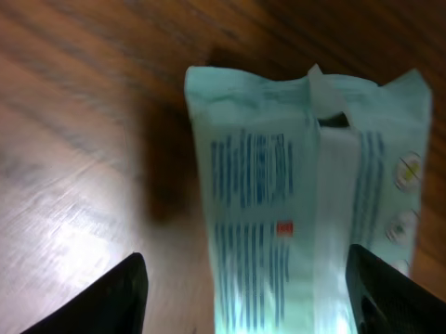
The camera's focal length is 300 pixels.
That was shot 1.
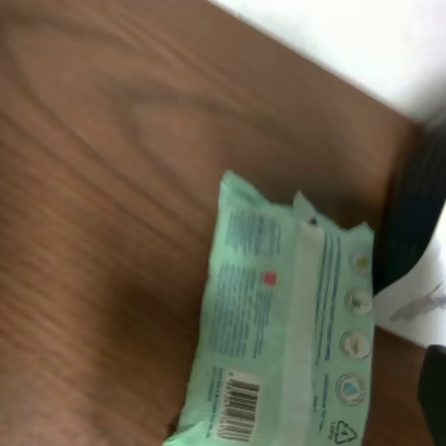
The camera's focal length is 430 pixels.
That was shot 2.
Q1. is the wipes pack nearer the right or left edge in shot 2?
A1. Right

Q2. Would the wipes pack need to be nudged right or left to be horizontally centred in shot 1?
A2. Left

